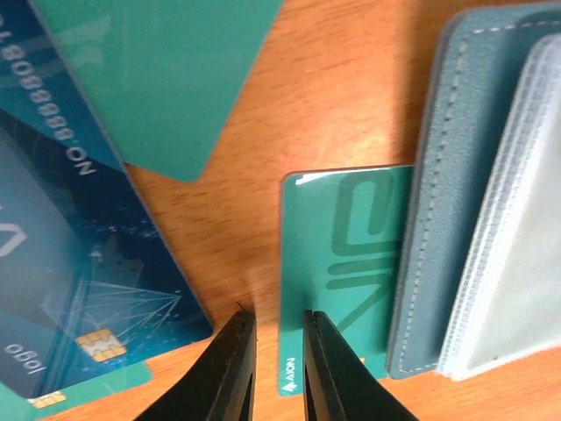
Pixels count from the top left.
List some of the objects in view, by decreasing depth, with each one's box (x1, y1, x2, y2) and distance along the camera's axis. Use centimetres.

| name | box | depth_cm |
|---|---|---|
| green card | [0, 362, 152, 421] | 9.7 |
| grey card wallet | [437, 34, 561, 381] | 9.1 |
| green card | [278, 167, 413, 396] | 8.4 |
| dark blue card | [0, 0, 212, 398] | 7.8 |
| grey card wallet | [387, 2, 561, 379] | 5.9 |
| green card | [33, 0, 282, 182] | 5.9 |

